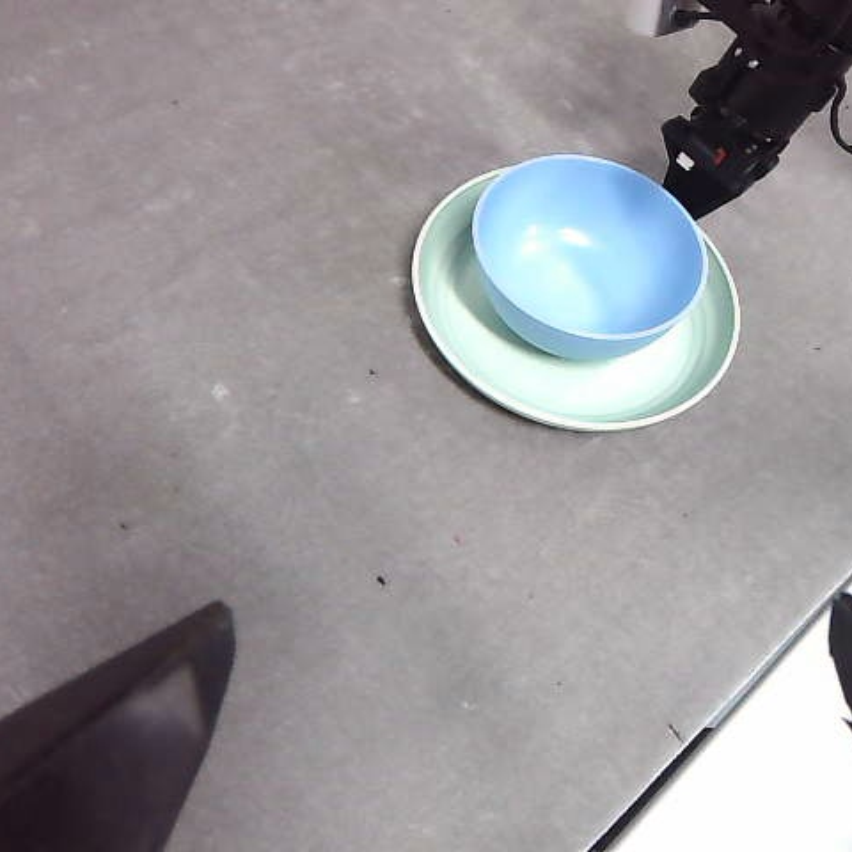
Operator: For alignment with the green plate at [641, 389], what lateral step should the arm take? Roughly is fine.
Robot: Right by 6 cm
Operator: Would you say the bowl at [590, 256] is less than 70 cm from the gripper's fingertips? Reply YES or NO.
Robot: YES
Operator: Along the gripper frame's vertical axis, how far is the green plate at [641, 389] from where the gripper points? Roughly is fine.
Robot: Down by 8 cm
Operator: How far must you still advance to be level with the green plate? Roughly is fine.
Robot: Roughly 35 cm
